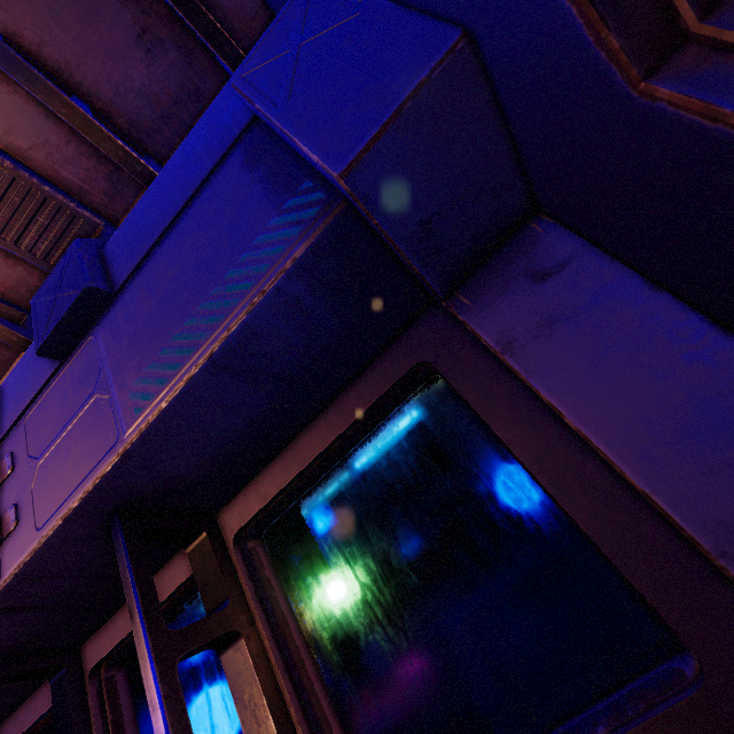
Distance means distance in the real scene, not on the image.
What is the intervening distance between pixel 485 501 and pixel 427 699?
710 mm

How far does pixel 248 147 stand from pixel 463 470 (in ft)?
4.80

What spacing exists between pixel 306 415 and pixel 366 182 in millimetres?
948

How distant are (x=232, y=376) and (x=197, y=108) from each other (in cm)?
154

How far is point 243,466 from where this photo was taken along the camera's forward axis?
159 cm

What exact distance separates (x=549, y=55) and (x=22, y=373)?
2.40 m

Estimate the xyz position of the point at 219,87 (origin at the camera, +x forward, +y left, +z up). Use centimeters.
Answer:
(187, 75, 142)

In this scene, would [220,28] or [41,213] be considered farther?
[41,213]

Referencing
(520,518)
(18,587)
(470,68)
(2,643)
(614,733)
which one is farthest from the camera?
(2,643)

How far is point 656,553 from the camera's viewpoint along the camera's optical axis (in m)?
0.96

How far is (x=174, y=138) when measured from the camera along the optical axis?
75.6 inches

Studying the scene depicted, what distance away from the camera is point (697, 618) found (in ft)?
2.96

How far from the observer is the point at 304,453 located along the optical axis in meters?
1.57

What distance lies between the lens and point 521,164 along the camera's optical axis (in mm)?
1076

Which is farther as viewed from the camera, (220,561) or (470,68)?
(220,561)

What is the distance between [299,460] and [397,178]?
3.75 feet

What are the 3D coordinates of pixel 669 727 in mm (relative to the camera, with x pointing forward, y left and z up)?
(881, -725, -866)

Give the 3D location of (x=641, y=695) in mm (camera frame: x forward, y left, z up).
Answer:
(977, -731, -875)

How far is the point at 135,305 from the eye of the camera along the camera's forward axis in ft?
4.84

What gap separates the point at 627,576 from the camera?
981 millimetres

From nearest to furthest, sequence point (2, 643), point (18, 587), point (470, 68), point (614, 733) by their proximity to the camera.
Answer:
1. point (470, 68)
2. point (614, 733)
3. point (18, 587)
4. point (2, 643)

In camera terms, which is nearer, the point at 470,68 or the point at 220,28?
the point at 470,68

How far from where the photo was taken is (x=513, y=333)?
116 centimetres
